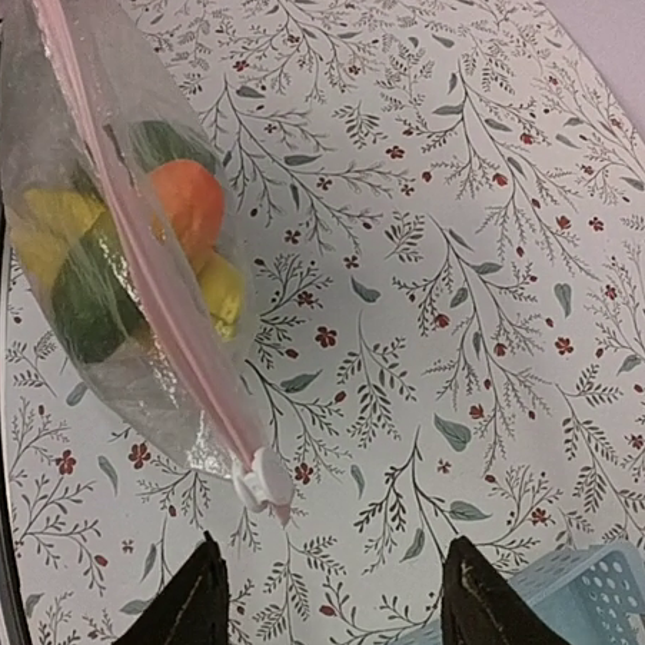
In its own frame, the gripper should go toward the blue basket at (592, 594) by 19.4 centimeters right and 21.8 centimeters down.
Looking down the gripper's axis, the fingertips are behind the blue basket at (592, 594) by 10.0 centimeters.
